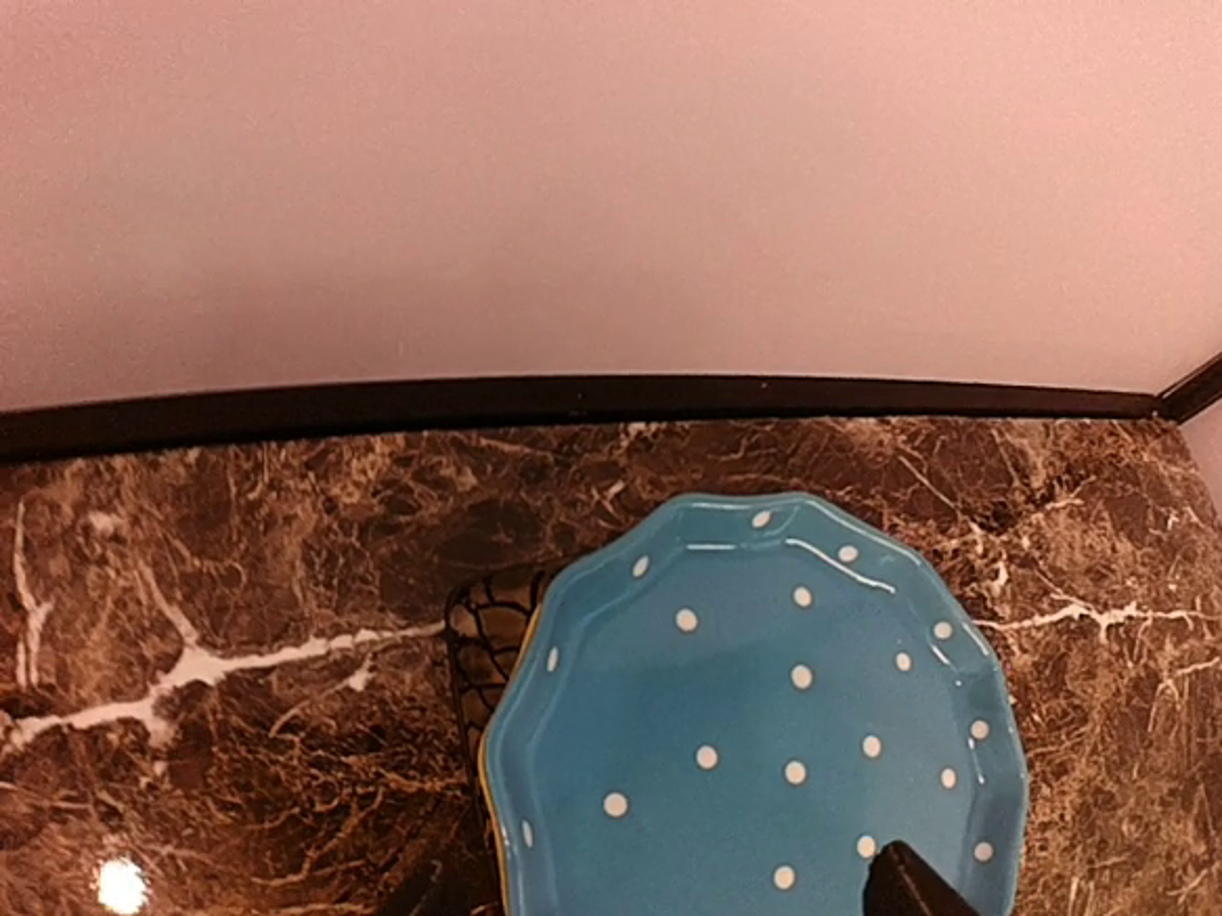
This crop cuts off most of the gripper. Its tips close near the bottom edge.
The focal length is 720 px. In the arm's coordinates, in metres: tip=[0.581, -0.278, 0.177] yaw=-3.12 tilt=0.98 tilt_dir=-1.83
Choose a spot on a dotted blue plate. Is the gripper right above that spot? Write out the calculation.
Dotted blue plate: at (757, 696)
Spot straight below the gripper: (531, 876)
Gap right in the image ≈ 0.074 m
Gap up in the image ≈ 0.058 m
Image right, in the arm's axes = (cos(yaw), sin(yaw)) = (cos(-3.12), sin(-3.12)) = (-1.000, -0.022)
Image up, in the arm's axes = (-sin(yaw), cos(yaw)) = (0.022, -1.000)
Move = gap right × image right + gap up × image up = 0.074 × (-1.000, -0.022) + 0.058 × (0.022, -1.000) = (-0.073, -0.060) m
Goal = tip + move = (0.581, -0.278) + (-0.073, -0.060) = (0.508, -0.338) m
Distance to move = √((-0.073)² + (-0.060)²) = 0.094 m
Lined up (within 0.02 m)? 0.094 ≥ 0.02, so no
